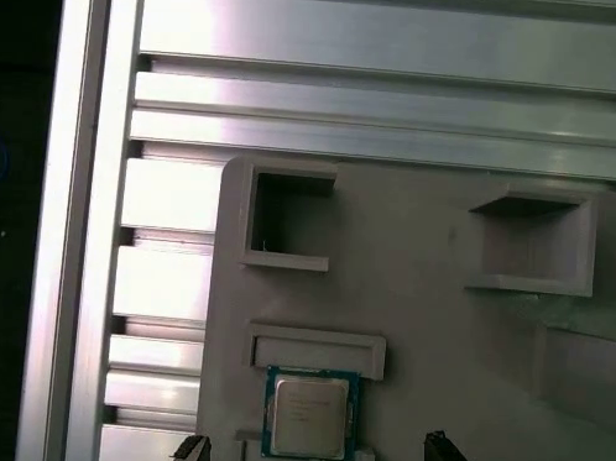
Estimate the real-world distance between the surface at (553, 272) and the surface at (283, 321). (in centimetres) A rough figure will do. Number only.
11
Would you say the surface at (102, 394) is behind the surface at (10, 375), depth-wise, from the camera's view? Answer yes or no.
no
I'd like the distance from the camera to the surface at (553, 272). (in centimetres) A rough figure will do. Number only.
19
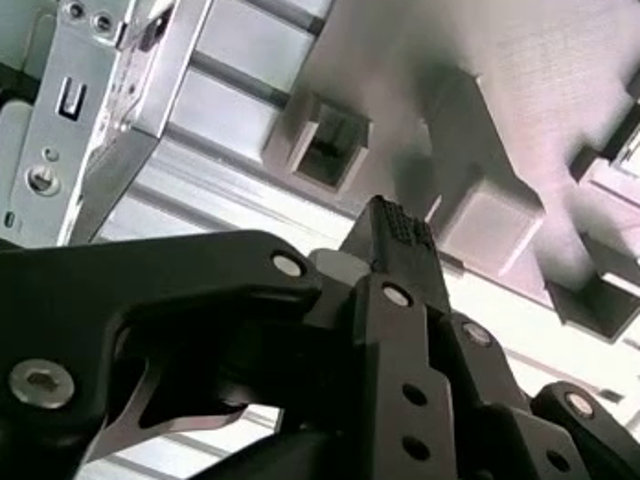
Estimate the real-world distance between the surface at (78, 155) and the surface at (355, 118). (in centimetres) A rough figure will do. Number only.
18
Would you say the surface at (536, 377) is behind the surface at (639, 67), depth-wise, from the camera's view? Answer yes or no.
yes
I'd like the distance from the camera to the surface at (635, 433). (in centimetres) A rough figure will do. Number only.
46
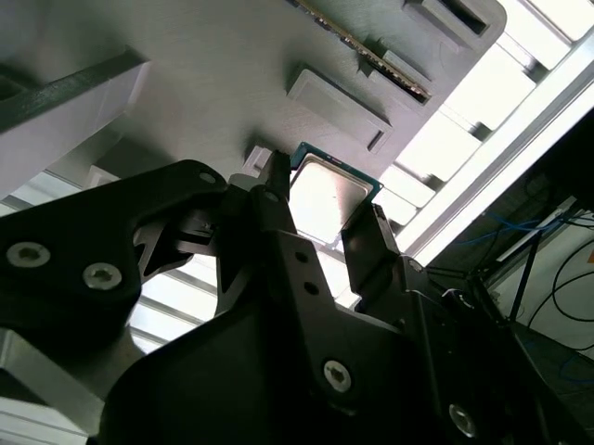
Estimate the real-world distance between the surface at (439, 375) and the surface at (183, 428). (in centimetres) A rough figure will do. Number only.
5
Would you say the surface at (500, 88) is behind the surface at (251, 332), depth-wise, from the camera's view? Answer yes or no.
yes
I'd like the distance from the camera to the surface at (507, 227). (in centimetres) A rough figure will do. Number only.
128
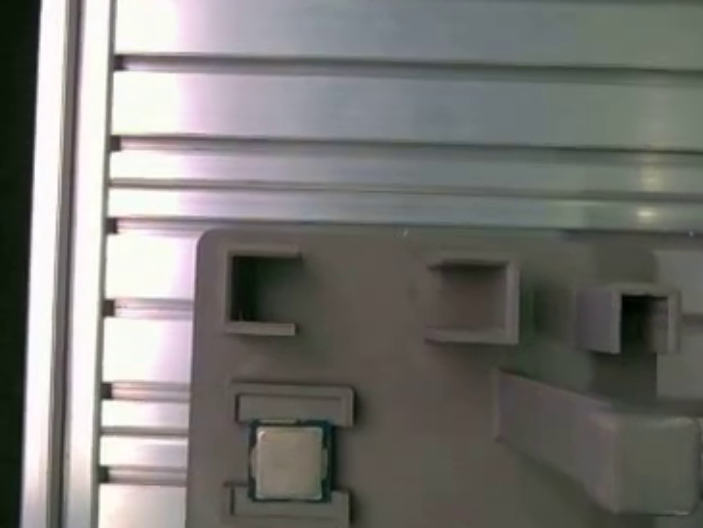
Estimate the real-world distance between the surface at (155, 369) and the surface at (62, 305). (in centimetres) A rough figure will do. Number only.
6
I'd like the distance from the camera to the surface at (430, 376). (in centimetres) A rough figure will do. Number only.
36
